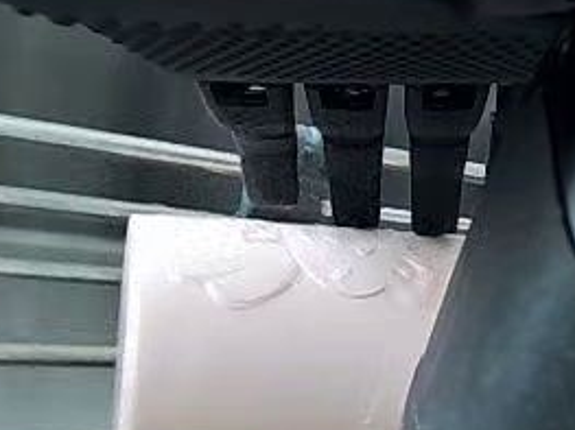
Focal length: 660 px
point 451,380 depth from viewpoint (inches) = 3.5
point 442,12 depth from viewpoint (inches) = 2.6
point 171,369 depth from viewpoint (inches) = 5.0
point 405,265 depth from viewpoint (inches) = 5.4
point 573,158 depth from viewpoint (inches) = 2.6
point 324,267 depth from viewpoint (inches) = 5.3
